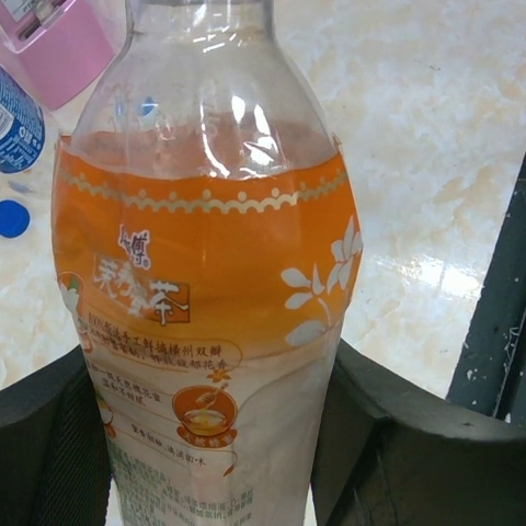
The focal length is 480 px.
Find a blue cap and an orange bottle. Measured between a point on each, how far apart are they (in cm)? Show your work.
Blue cap: at (9, 218), depth ~ 38.5 cm
Orange bottle: at (207, 252), depth ~ 7.1 cm
Difference across the image ~ 17.0 cm
Depth difference = 38.5 - 7.1 = 31.4 cm
Straight-line distance = sqrt(difference across the image**2 + depth difference**2) = sqrt(17.0**2 + 31.4**2) = 35.7 cm
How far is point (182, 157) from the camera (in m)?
0.072
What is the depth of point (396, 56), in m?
0.390
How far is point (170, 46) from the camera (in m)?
0.078
